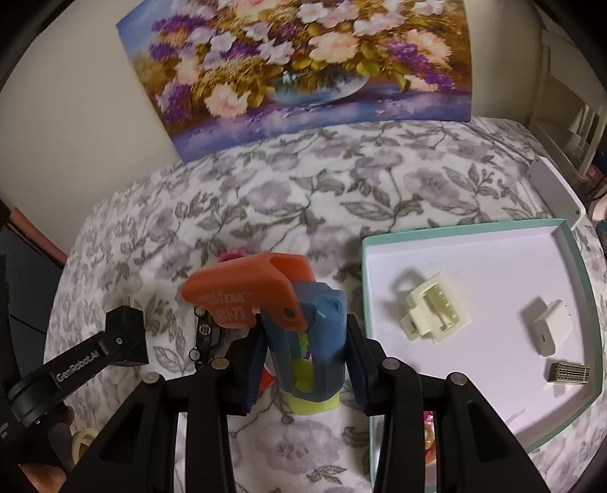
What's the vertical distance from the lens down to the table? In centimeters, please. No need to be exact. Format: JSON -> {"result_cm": 21}
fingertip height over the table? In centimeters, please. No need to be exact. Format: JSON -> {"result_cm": 8}
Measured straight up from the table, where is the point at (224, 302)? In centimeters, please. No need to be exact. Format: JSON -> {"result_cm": 12}
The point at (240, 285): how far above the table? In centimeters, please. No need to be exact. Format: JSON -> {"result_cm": 13}
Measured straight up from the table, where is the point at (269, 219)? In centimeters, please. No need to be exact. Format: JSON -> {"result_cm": 0}
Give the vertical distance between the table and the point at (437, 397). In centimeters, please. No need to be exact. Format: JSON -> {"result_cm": 12}
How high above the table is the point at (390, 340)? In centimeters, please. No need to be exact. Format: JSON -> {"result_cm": 0}
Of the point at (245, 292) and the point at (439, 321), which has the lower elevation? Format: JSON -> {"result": "point at (439, 321)"}
